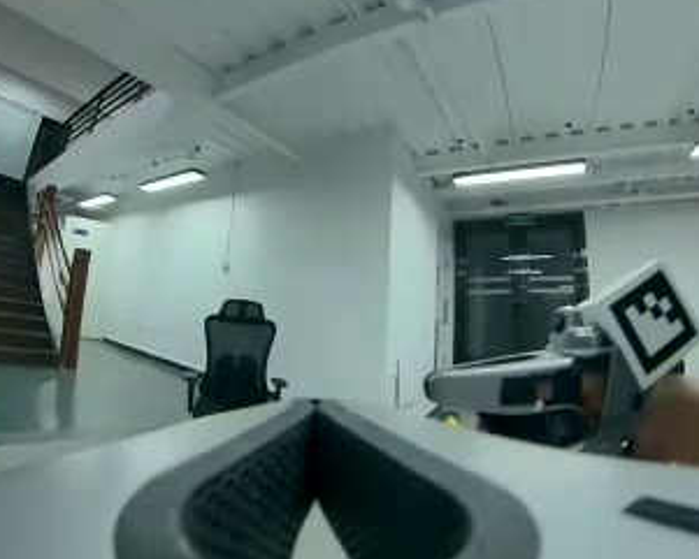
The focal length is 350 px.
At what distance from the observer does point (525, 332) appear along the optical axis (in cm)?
475.7

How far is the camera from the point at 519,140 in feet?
10.352

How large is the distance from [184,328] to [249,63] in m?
3.175

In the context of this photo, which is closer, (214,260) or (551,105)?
(551,105)

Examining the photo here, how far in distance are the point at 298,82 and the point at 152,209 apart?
349.9 cm

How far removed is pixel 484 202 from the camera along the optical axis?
4.725 meters

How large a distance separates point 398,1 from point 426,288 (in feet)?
9.674

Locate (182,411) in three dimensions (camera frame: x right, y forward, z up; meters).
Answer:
(-1.312, 2.591, -1.097)

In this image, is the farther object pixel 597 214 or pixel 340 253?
pixel 597 214

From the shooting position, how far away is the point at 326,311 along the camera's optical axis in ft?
10.326

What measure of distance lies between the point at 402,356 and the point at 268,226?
1881 millimetres

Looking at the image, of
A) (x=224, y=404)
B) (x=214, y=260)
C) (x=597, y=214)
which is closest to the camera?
(x=224, y=404)

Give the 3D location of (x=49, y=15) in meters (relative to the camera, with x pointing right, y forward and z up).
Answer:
(-1.713, 1.238, 1.481)

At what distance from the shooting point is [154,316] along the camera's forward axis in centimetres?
437.4

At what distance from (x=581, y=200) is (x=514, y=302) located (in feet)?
5.490

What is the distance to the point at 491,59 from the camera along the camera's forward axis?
6.749 feet

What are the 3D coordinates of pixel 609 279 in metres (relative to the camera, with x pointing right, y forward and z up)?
(3.549, 4.292, -0.089)

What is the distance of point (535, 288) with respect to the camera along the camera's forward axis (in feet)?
15.614

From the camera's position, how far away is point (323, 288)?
3184mm

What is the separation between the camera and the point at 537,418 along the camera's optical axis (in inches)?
9.61

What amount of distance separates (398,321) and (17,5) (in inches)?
139.67

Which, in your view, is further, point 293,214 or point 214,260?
point 214,260

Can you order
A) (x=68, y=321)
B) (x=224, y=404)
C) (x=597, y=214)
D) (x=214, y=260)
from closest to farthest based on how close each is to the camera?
1. (x=224, y=404)
2. (x=68, y=321)
3. (x=214, y=260)
4. (x=597, y=214)
